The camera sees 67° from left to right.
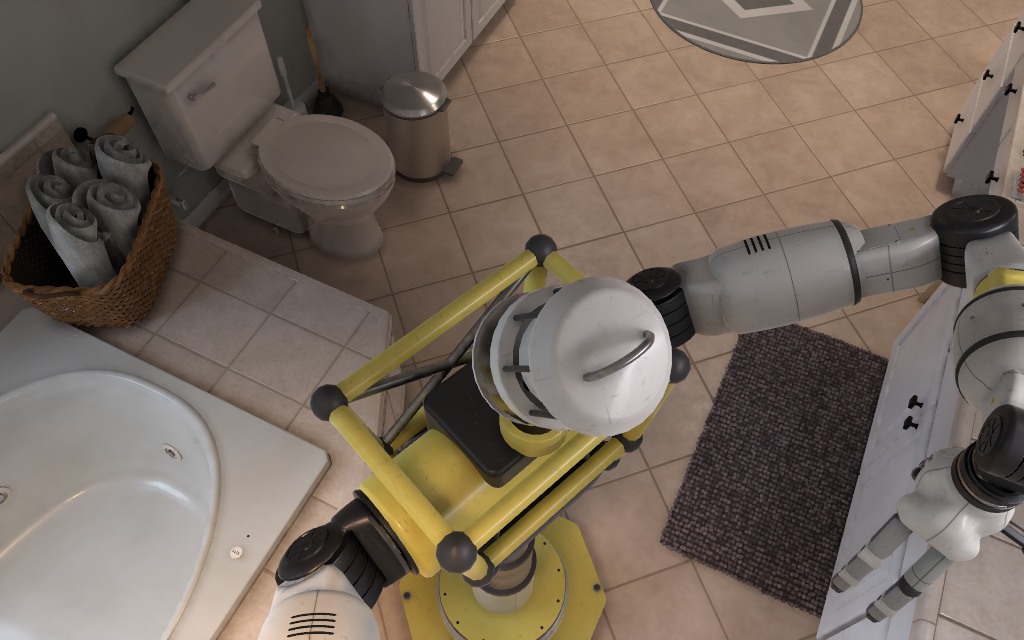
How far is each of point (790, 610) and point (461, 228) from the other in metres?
1.746

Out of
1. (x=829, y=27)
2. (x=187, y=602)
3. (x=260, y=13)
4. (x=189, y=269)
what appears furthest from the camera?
(x=829, y=27)

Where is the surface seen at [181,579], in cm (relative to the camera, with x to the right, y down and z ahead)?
(-94.5, 74.2, 223.2)

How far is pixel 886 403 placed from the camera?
2.438 metres

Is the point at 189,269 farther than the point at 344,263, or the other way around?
the point at 344,263

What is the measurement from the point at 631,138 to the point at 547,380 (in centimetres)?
268.9

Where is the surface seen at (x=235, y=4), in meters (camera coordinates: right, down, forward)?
(-0.900, -1.027, 2.542)

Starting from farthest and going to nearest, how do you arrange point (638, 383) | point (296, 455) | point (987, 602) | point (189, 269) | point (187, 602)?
point (189, 269) > point (296, 455) > point (187, 602) > point (987, 602) > point (638, 383)

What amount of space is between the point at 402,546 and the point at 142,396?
1318mm

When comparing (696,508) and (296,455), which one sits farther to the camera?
(696,508)

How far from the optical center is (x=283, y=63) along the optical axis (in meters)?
2.998

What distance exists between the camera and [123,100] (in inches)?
97.63

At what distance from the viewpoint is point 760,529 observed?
2.405 meters

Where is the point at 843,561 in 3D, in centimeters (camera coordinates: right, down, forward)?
(94.0, 68.5, 221.4)

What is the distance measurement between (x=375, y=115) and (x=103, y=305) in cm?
161.3

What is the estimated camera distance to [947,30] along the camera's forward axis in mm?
3719

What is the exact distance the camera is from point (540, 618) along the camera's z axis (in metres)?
2.116

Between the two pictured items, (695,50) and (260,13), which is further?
(695,50)

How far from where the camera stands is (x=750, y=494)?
246.4cm

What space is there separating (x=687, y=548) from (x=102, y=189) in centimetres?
194.7

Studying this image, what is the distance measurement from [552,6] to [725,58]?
2.848 feet

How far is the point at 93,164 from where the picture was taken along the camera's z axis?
2.170 metres

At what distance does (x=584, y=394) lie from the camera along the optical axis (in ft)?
2.620
